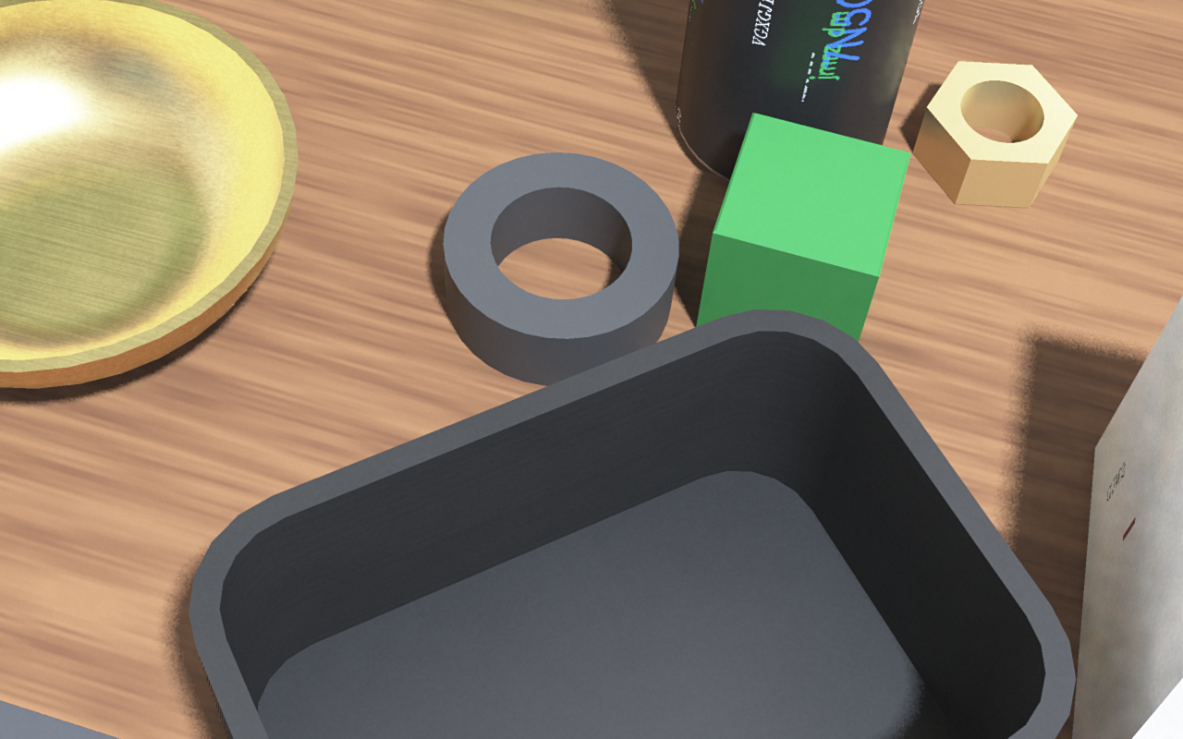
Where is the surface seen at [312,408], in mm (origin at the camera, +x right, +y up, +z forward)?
(-62, -9, 377)

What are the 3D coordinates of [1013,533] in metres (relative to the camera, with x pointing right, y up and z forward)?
(0.091, -0.036, 0.368)

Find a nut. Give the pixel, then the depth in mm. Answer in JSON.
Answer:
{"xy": [1002, 110], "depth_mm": 428}

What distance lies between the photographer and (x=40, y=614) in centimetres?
34.6

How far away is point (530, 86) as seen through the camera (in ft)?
1.424

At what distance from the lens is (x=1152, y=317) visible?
15.86 inches

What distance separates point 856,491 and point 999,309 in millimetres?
84

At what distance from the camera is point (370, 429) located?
0.375 m

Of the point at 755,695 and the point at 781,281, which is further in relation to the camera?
the point at 781,281

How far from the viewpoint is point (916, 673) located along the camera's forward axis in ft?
1.133

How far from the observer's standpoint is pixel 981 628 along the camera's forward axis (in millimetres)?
312

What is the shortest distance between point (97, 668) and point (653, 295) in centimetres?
14.1

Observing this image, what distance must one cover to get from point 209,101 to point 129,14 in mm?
27

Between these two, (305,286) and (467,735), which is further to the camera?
(305,286)

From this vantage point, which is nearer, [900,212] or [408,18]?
[900,212]

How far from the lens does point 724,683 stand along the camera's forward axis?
0.342 m

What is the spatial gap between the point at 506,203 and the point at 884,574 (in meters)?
0.120

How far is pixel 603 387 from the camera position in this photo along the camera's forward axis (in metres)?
0.317
